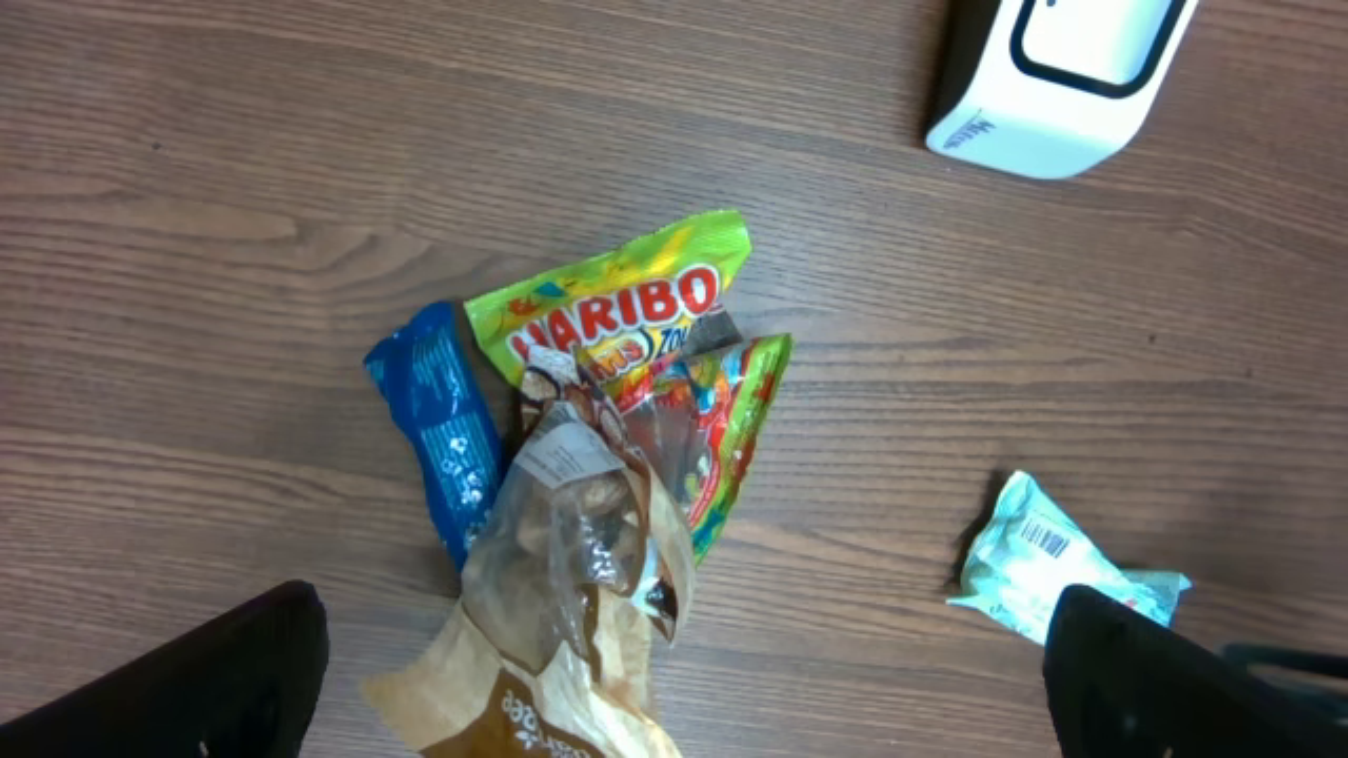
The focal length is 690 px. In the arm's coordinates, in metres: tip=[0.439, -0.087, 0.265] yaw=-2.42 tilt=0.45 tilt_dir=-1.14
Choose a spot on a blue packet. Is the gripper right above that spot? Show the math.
Blue packet: at (413, 361)
Spot straight below the gripper: (610, 446)
Gap right in the picture ≈ -0.086 m
Gap up in the picture ≈ 0.036 m
Picture right, in the arm's axes = (cos(yaw), sin(yaw)) = (cos(-2.42), sin(-2.42)) = (-0.751, -0.661)
Picture up, in the arm's axes = (-sin(yaw), cos(yaw)) = (0.661, -0.751)
Move = gap right × picture right + gap up × picture up = -0.086 × (-0.751, -0.661) + 0.036 × (0.661, -0.751) = (0.088, 0.030) m
New position = tip + move = (0.439, -0.087) + (0.088, 0.030) = (0.527, -0.057) m
Length of the move = √(0.088² + 0.030²) = 0.093 m
Lined up (within 0.02 m)? 0.093 ≥ 0.02, so no
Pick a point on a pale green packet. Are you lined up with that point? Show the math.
Pale green packet: at (1037, 556)
Spot straight below the gripper: (610, 446)
Gap right in the picture ≈ 0.230 m
Gap up in the picture ≈ -0.066 m
Picture right, in the arm's axes = (cos(yaw), sin(yaw)) = (cos(-2.42), sin(-2.42)) = (-0.751, -0.661)
Picture up, in the arm's axes = (-sin(yaw), cos(yaw)) = (0.661, -0.751)
Move = gap right × picture right + gap up × picture up = 0.230 × (-0.751, -0.661) + (-0.066) × (0.661, -0.751) = (-0.216, -0.102) m
New position = tip + move = (0.439, -0.087) + (-0.216, -0.102) = (0.223, -0.189) m
Length of the move = √((-0.216)² + (-0.102)²) = 0.239 m
Lined up (within 0.02 m)? 0.239 ≥ 0.02, so no
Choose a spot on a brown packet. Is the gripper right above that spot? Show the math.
Brown packet: at (527, 685)
Spot straight below the gripper: (610, 446)
Gap right in the picture ≈ -0.033 m
Gap up in the picture ≈ -0.094 m
Picture right, in the arm's axes = (cos(yaw), sin(yaw)) = (cos(-2.42), sin(-2.42)) = (-0.751, -0.661)
Picture up, in the arm's axes = (-sin(yaw), cos(yaw)) = (0.661, -0.751)
Move = gap right × picture right + gap up × picture up = -0.033 × (-0.751, -0.661) + (-0.094) × (0.661, -0.751) = (-0.037, 0.092) m
New position = tip + move = (0.439, -0.087) + (-0.037, 0.092) = (0.402, 0.005) m
Length of the move = √((-0.037)² + 0.092²) = 0.099 m
Lined up (within 0.02 m)? 0.099 ≥ 0.02, so no
